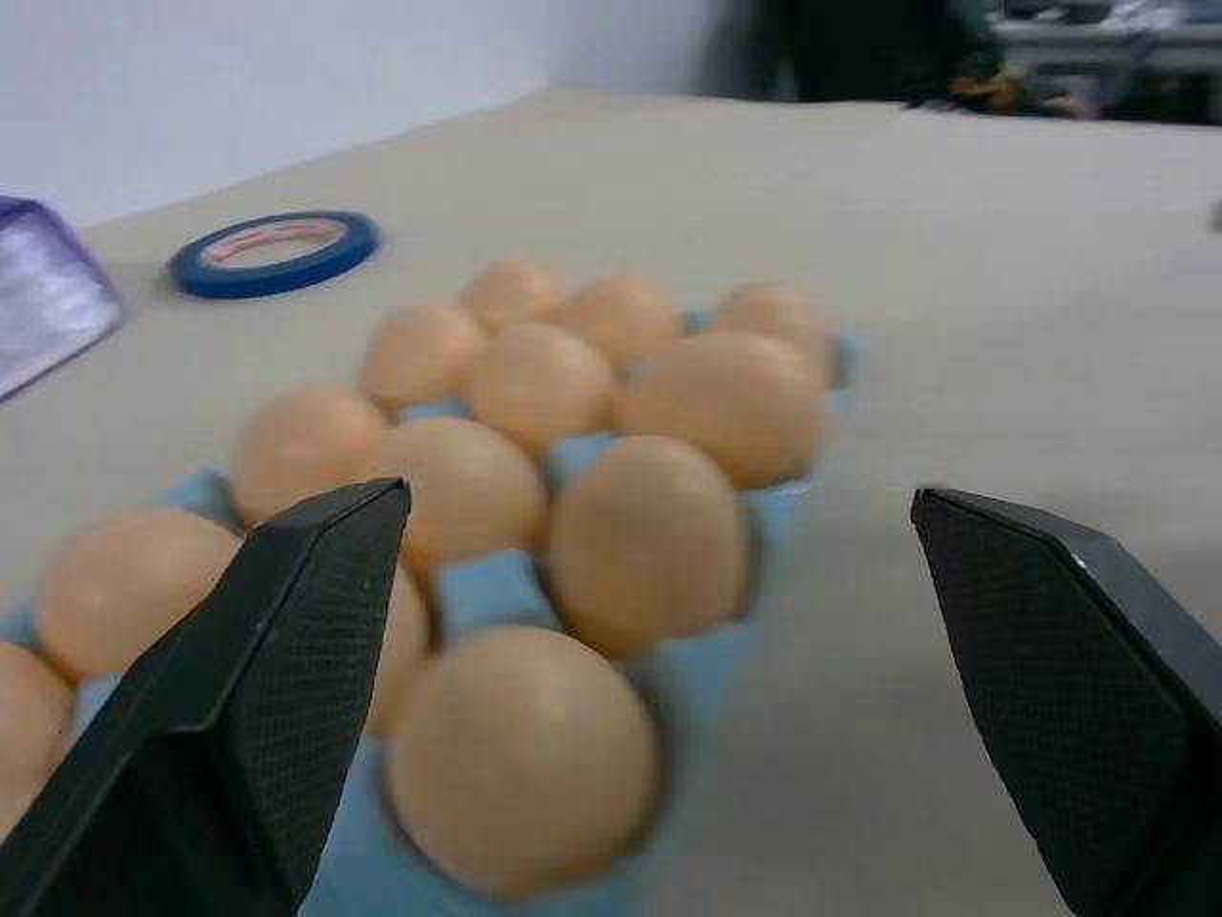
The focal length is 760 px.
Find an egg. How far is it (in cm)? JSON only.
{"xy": [524, 765], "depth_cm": 12.2}
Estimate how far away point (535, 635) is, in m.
0.148
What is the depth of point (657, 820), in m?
0.136
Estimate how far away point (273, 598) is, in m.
0.066
